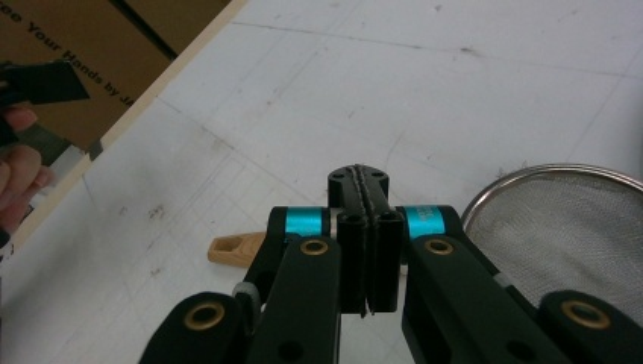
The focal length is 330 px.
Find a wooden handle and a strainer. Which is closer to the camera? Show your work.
Wooden handle: at (232, 249), depth: about 19.3 cm
Strainer: at (552, 222), depth: about 13.0 cm
Depths: 13.0 < 19.3
Closer to the camera: strainer
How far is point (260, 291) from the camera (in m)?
0.07
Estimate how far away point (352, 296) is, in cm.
7.6
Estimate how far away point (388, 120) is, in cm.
19.9
